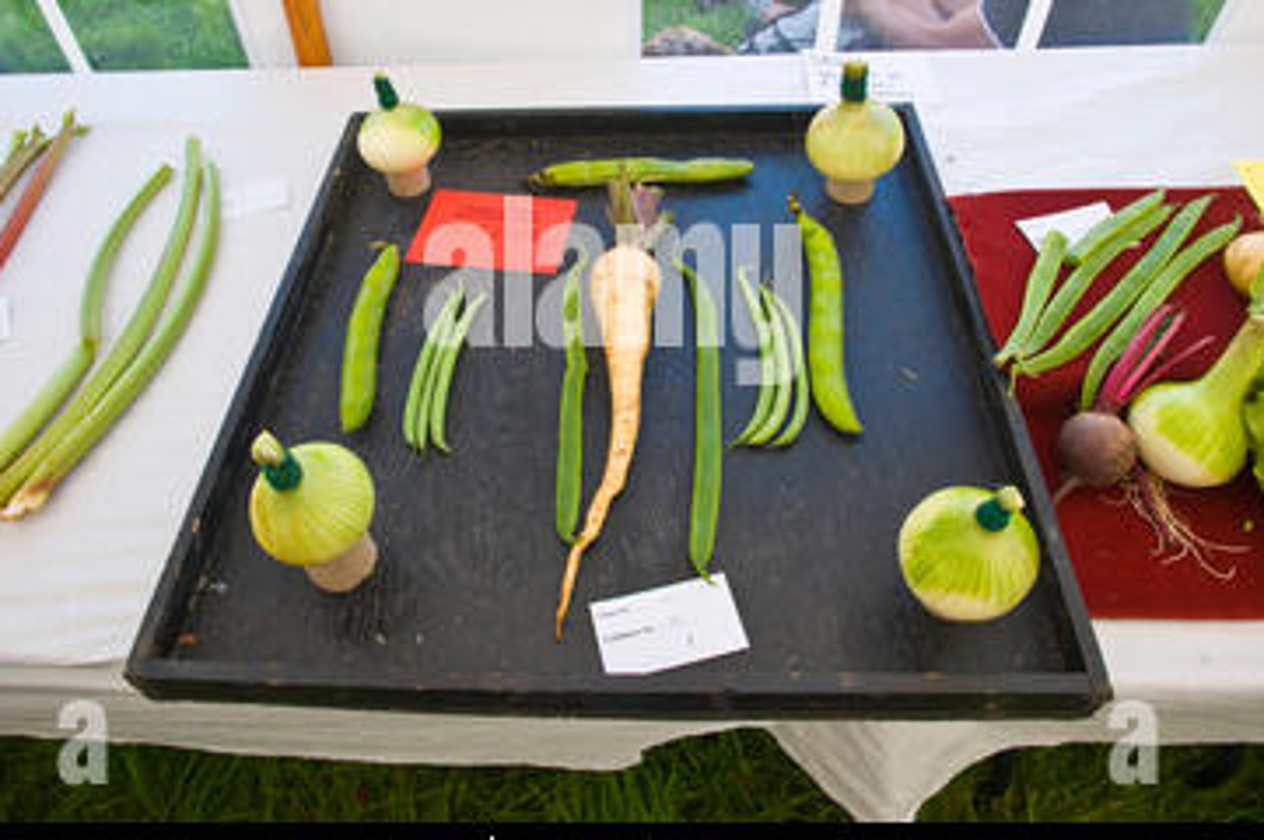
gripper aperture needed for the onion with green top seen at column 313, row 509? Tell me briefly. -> Best guess: 0.079 m.
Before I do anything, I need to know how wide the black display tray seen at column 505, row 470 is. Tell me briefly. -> I'd estimate 0.597 m.
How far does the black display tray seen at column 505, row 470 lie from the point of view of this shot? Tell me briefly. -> About 0.776 m from the camera.
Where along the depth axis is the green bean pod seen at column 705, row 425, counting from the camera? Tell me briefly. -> I'd say 0.783 m.
